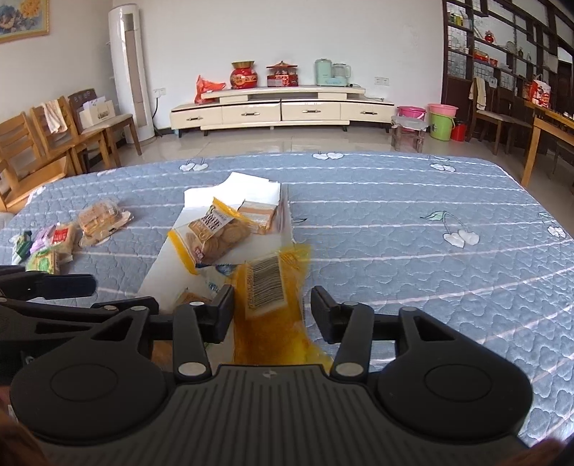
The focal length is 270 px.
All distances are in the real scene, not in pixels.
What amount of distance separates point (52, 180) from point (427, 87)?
320.0 cm

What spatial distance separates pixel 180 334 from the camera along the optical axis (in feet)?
0.23

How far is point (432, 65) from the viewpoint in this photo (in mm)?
2133

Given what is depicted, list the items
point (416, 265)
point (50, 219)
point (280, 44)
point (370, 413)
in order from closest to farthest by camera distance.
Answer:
1. point (370, 413)
2. point (416, 265)
3. point (50, 219)
4. point (280, 44)

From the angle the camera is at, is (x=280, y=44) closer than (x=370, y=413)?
No

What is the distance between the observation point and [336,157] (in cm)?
55.0

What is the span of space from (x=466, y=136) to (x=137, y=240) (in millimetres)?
3211

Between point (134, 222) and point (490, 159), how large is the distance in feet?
9.18

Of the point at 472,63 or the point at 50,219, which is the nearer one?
the point at 50,219

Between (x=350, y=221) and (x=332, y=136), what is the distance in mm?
2155

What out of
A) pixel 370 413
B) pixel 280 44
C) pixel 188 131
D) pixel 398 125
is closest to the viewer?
pixel 370 413

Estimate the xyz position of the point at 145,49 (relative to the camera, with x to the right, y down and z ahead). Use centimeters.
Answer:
(-148.5, -196.2, 205.6)

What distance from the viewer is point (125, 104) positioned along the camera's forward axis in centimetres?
213.8

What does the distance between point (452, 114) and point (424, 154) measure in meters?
2.34

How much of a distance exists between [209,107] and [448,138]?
244.0 cm

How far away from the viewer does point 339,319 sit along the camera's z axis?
0.10m

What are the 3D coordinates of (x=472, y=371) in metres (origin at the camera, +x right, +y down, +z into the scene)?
(0.047, 0.035, 0.048)

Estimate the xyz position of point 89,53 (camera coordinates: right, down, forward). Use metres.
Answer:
(-1.886, -1.734, 1.602)

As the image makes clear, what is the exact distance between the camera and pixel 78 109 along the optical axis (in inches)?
62.27

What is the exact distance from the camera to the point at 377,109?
90.09 inches

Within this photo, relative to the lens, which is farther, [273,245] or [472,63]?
[472,63]

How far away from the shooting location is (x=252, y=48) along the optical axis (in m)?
2.15

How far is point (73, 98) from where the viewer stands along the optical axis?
151.5 centimetres
